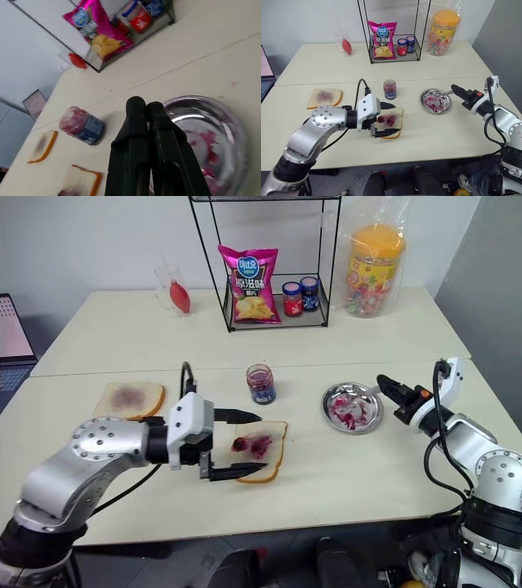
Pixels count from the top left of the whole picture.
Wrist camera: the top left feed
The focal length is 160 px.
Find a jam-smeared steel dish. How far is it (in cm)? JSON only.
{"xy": [228, 123], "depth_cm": 16.5}
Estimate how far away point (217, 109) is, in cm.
18.2
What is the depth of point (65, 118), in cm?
33.3
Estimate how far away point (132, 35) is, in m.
0.550
